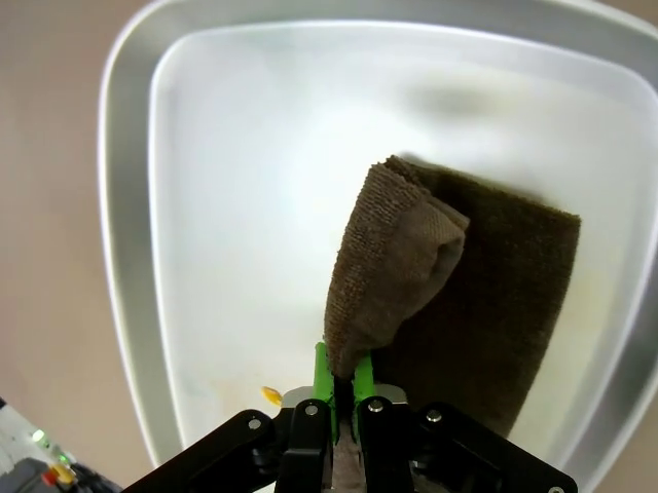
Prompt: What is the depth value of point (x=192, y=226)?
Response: About 19.2 centimeters.

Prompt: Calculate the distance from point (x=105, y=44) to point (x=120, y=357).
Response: Just about 22.3 centimeters.

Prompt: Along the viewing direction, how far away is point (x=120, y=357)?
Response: I'd say 25.0 centimeters.

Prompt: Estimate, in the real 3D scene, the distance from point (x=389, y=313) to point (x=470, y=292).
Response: Around 4.5 centimeters.

